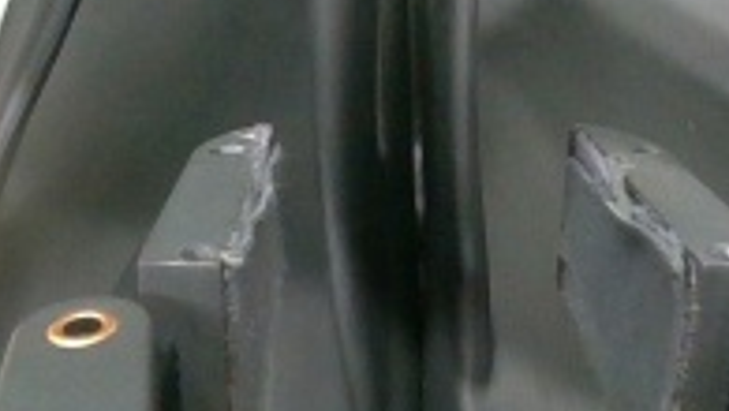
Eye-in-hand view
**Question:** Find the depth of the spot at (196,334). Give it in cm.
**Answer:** From where the picture was taken, the spot at (196,334) is about 7 centimetres away.

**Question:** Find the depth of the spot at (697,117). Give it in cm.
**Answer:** From where the picture was taken, the spot at (697,117) is about 18 centimetres away.

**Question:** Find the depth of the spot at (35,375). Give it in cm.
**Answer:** From where the picture was taken, the spot at (35,375) is about 6 centimetres away.

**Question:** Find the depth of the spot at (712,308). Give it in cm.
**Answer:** From where the picture was taken, the spot at (712,308) is about 7 centimetres away.

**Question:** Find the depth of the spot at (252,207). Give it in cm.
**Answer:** From where the picture was taken, the spot at (252,207) is about 9 centimetres away.

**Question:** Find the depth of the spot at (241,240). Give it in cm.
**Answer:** From where the picture was taken, the spot at (241,240) is about 8 centimetres away.

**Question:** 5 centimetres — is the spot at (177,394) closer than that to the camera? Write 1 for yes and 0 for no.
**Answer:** 0

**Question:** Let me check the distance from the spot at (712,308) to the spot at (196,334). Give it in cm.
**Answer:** Taking depth into account, the spot at (712,308) and the spot at (196,334) are 5 centimetres apart.

